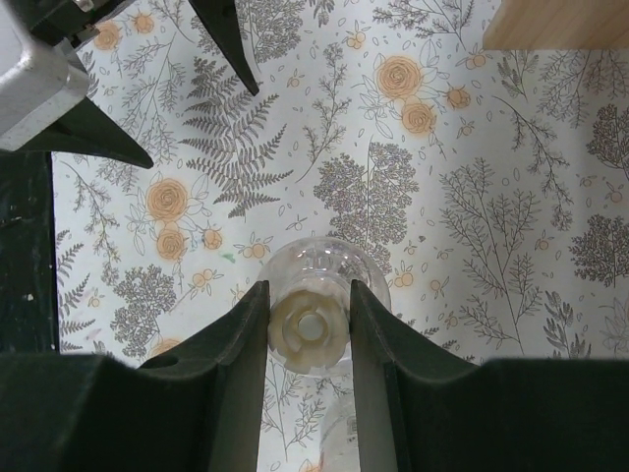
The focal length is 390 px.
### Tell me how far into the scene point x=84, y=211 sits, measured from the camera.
~362 millimetres.

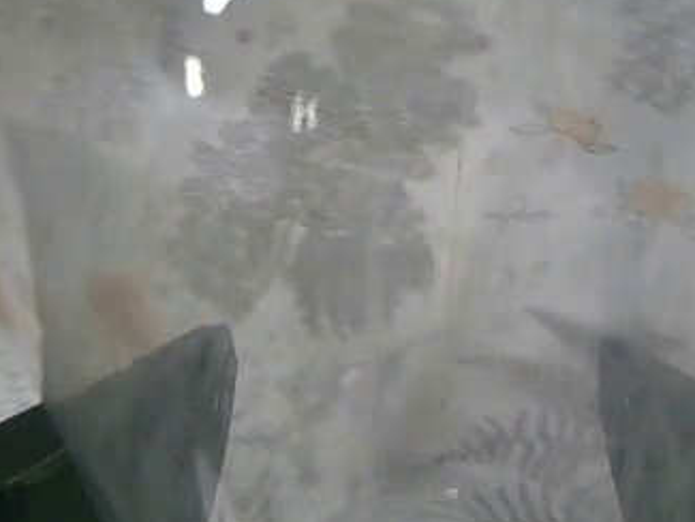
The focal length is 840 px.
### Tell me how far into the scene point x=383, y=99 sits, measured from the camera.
~261 millimetres.

